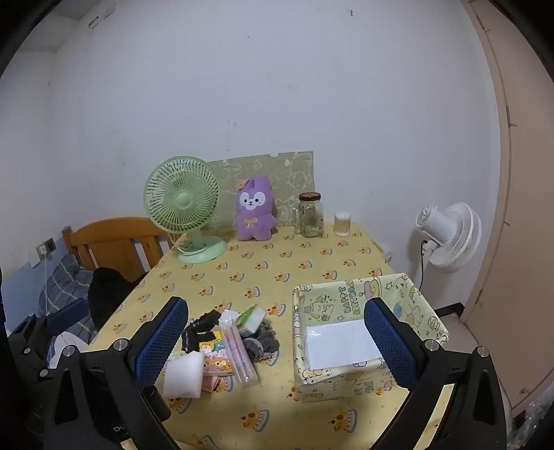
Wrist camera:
Between the spot at (228,206) and the spot at (245,288), the lens is nearest to the spot at (245,288).
Between the spot at (266,249) and the spot at (372,302), the lens is nearest to the spot at (372,302).
Between the spot at (210,178) and the spot at (446,167), the lens is nearest to the spot at (210,178).
The distance between the lens and the spot at (245,71) is 582 millimeters.
